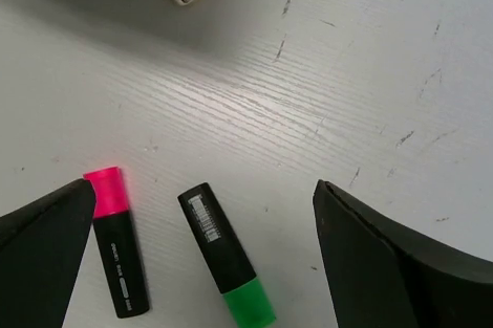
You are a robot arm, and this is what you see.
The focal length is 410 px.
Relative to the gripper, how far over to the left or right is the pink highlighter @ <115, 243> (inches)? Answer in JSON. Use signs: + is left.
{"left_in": 2.6}

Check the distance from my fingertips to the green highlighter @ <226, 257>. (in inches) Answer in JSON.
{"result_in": 5.4}

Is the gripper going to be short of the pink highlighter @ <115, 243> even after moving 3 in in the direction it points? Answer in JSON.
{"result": false}

